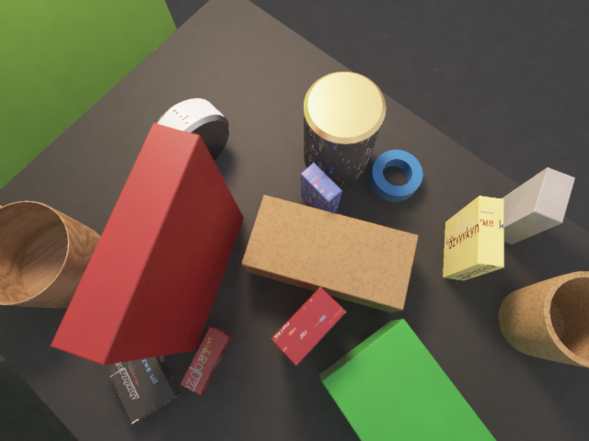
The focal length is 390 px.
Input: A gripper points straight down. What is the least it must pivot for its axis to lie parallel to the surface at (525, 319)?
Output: 3 deg
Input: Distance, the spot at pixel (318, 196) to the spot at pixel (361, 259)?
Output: 7.3 cm
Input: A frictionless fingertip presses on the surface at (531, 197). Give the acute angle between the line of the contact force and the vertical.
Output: 90 deg
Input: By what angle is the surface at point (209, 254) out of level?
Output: 90 deg
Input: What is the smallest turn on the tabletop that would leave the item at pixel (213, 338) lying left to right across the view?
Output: 65 deg
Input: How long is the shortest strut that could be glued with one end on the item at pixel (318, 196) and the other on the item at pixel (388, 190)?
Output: 4.9 cm
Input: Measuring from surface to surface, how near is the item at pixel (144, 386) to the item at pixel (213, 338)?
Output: 0.8 cm
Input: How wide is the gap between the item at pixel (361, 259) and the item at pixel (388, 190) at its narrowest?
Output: 4.7 cm
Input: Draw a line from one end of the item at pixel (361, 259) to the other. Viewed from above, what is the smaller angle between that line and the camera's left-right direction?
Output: 16 deg
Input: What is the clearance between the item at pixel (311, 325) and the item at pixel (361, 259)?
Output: 0.5 cm
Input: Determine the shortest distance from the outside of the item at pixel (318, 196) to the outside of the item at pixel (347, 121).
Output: 0.9 cm
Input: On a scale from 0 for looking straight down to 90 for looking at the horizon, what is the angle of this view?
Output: 16 deg
